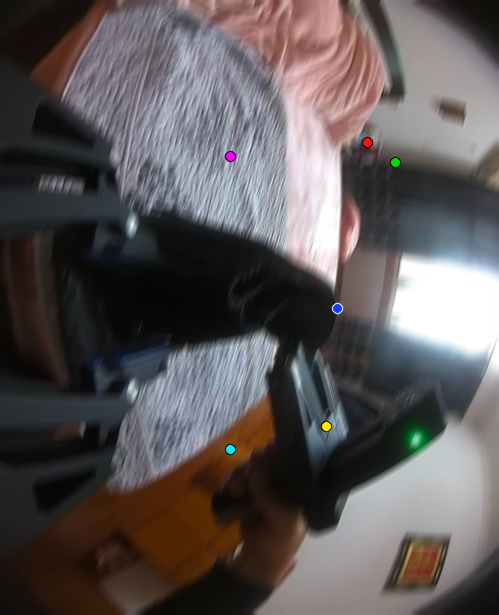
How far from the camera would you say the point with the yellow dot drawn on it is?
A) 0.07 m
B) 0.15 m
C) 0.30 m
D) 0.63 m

B)

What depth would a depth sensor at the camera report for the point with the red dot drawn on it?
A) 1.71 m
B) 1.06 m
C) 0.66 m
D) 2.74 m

A)

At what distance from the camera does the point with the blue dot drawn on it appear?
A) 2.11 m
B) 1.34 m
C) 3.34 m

C)

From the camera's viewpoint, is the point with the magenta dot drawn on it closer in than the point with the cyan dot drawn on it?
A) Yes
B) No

A)

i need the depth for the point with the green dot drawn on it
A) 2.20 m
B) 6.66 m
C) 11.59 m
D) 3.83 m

A)

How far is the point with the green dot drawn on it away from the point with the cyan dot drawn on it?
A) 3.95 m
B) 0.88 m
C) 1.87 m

A)

